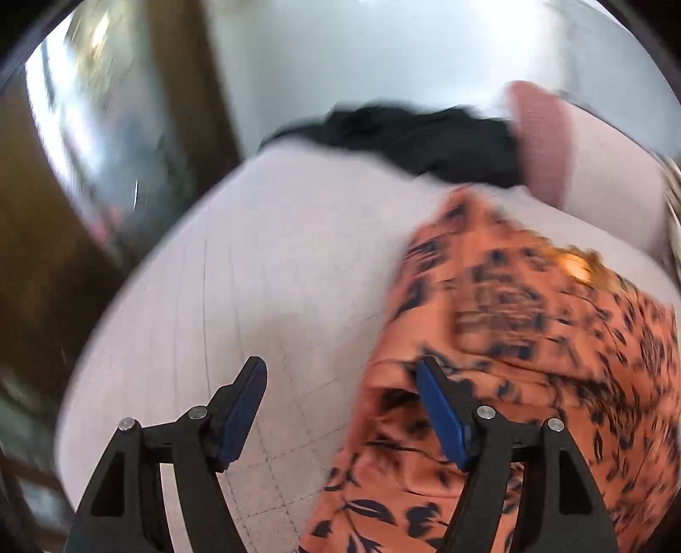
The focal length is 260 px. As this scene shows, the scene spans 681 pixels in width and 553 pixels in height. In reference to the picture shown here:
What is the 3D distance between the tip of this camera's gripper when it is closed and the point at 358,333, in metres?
0.096

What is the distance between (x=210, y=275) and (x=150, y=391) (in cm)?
15.2

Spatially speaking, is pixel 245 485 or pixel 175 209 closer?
pixel 245 485

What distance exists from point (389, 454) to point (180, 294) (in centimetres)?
27.4

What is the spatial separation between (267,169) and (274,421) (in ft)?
1.363

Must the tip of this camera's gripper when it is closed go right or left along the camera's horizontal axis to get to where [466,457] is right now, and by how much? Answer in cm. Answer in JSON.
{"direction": "right", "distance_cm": 3.8}

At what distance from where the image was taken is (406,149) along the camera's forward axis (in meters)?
0.366

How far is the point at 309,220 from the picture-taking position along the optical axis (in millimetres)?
327

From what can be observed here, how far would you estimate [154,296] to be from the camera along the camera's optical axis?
26.9 cm

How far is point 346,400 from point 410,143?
1.253 ft

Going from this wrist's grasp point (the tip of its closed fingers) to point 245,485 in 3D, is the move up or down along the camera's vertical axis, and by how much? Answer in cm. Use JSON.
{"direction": "down", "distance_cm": 10.8}

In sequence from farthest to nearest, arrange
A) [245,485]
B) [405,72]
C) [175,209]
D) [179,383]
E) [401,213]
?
[175,209]
[405,72]
[401,213]
[179,383]
[245,485]

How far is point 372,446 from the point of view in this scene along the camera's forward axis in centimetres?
15.0

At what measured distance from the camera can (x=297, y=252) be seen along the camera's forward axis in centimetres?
29.4

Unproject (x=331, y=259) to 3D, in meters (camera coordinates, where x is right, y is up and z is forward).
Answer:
(-0.008, 0.035, 0.282)

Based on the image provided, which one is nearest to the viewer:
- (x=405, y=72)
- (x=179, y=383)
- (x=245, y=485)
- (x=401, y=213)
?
(x=245, y=485)

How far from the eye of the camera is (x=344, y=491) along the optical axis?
132 millimetres

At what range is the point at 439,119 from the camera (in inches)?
13.23

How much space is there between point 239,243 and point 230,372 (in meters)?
0.174

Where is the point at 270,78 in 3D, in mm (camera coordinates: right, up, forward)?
(-225, 709, 633)

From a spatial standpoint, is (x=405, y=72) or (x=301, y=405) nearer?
(x=301, y=405)

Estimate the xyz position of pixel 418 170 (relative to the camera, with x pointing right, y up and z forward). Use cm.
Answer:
(12.2, 18.5, 35.6)

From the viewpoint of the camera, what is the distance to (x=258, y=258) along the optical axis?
11.58 inches

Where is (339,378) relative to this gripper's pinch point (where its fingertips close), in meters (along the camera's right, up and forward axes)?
(0.001, -0.034, 0.070)

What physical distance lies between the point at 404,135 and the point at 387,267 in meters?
0.260

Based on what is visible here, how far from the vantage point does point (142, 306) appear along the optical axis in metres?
0.260

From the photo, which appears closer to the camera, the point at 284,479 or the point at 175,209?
the point at 284,479
